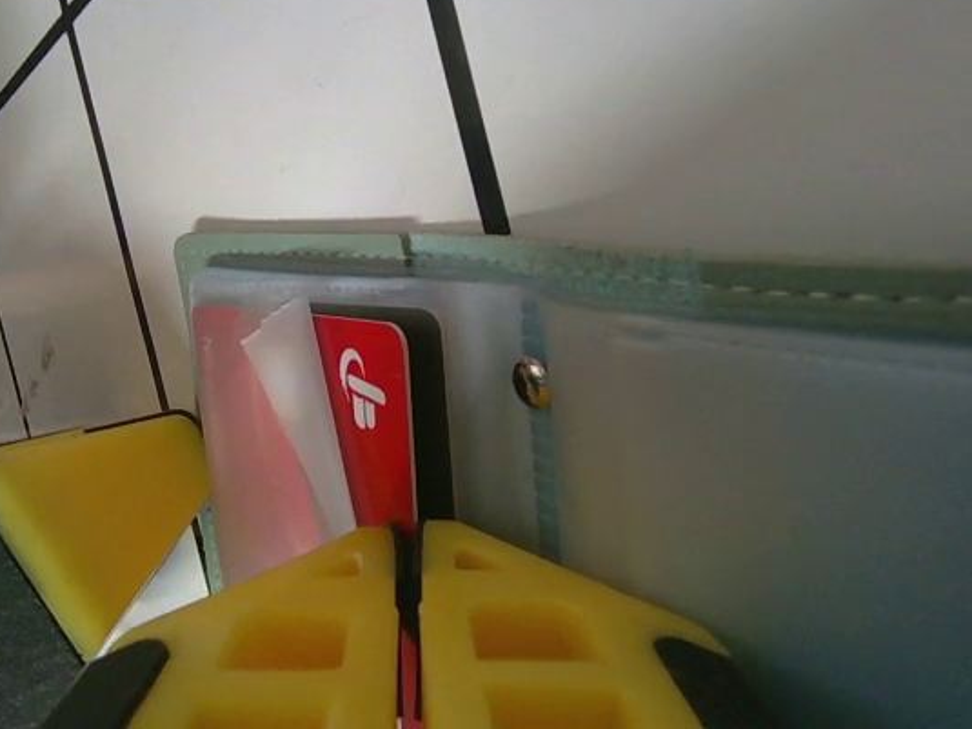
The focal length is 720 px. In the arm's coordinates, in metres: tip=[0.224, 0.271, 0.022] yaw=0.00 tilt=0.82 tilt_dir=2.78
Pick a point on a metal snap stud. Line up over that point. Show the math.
Metal snap stud: pixel (535, 384)
Going straight down, the gripper lands at: (468, 531)
Offset right in the picture ≈ 0.014 m
Offset up in the picture ≈ 0.026 m
Picture right, in the arm's axes = (cos(yaw), sin(yaw)) = (cos(0.00), sin(0.00)) = (1.000, 0.000)
Picture up, in the arm's axes = (-sin(yaw), cos(yaw)) = (0.000, 1.000)
Move = offset right × picture right + offset up × picture up = 0.014 × (1.000, 0.000) + 0.026 × (0.000, 1.000) = (0.014, 0.026) m
New position = tip + move = (0.224, 0.271) + (0.014, 0.026) = (0.238, 0.297) m
Distance to move = √(0.014² + 0.026²) = 0.030 m
Already lined up (within 0.02 m)? 0.030 ≥ 0.02, so no
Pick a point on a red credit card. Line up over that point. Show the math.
Red credit card: pixel (367, 402)
Going straight down, the gripper lands at: (468, 531)
Offset right in the picture ≈ -0.007 m
Offset up in the picture ≈ 0.021 m
Picture right, in the arm's axes = (cos(yaw), sin(yaw)) = (cos(0.00), sin(0.00)) = (1.000, 0.000)
Picture up, in the arm's axes = (-sin(yaw), cos(yaw)) = (0.000, 1.000)
Move = offset right × picture right + offset up × picture up = -0.007 × (1.000, 0.000) + 0.021 × (0.000, 1.000) = (-0.007, 0.021) m
New position = tip + move = (0.224, 0.271) + (-0.007, 0.021) = (0.217, 0.292) m
Distance to move = √((-0.007)² + 0.021²) = 0.022 m
Already lined up (within 0.02 m)? 0.022 ≥ 0.02, so no
